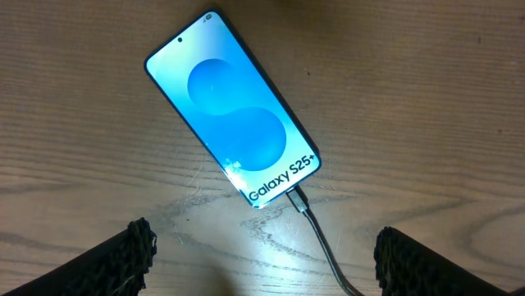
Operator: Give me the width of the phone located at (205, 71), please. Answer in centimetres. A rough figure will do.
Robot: 8 centimetres
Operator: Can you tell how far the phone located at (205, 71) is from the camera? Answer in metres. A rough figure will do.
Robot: 0.21 metres
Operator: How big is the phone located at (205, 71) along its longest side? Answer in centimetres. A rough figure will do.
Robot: 16 centimetres
